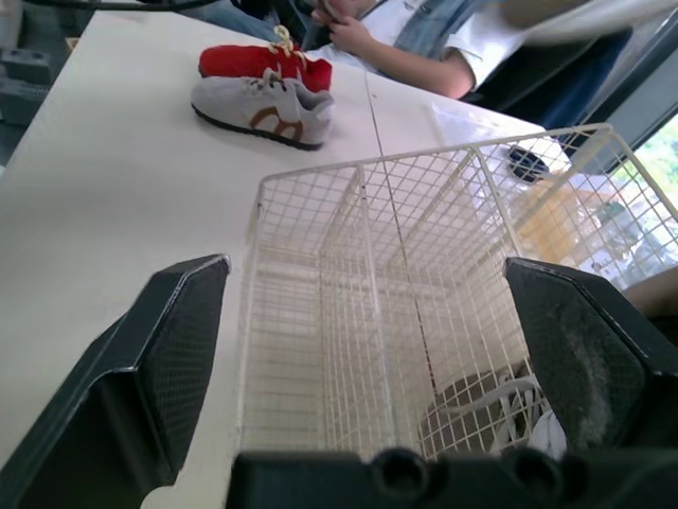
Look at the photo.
Check: the spot at pixel (197,271) nearer than 100 mm to camera?
[A] Yes
[B] No
[A] Yes
How far from the camera would you say the spot at pixel (256,132) is?
[A] 458 mm
[B] 304 mm
[A] 458 mm
So how far is the spot at pixel (197,271) from the spot at pixel (596,328)?
[A] 71 mm
[B] 128 mm
[C] 40 mm
[A] 71 mm
how far the spot at pixel (32,182) from the spot at pixel (154,295)
[A] 351 mm
[B] 552 mm
[A] 351 mm
Distance from camera to the spot at pixel (32,182) minus distance to the spot at pixel (596,328): what is it?
[A] 268 mm
[B] 128 mm
[C] 61 mm
[A] 268 mm
For this image, determine the depth of the spot at pixel (314,382).
[A] 301 mm
[B] 627 mm
[A] 301 mm
